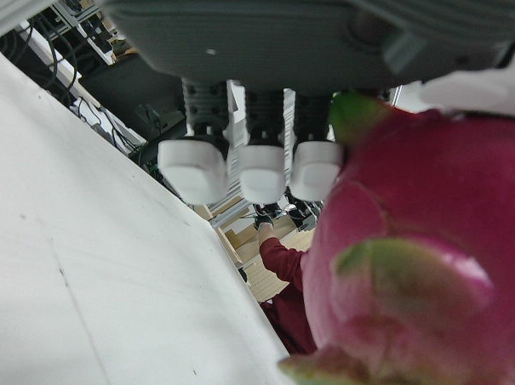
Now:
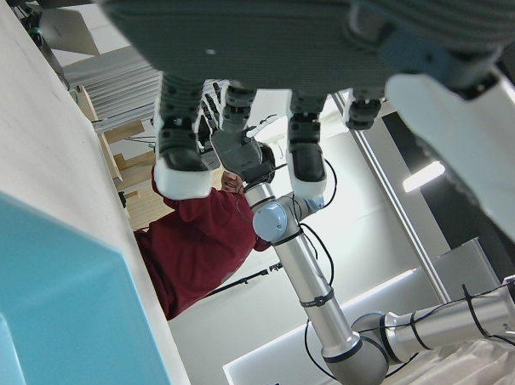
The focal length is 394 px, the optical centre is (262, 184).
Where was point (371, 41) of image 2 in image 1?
on the gripper
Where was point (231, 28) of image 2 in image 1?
on the gripper
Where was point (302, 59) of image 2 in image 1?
on the gripper
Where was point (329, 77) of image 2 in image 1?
on the gripper
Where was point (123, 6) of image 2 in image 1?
on the gripper
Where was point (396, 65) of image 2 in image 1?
on the gripper
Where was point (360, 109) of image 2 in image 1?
moved
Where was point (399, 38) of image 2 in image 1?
on the gripper
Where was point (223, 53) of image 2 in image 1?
on the gripper
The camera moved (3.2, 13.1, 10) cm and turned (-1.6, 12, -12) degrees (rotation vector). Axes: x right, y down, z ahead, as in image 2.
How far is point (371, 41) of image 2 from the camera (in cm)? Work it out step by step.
Match in image 1: it moves with the camera, so can't triangulate
Depth by eye ≈ 7.6 cm
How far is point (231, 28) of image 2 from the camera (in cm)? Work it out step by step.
Match in image 1: it moves with the camera, so can't triangulate
Depth by eye ≈ 7.7 cm
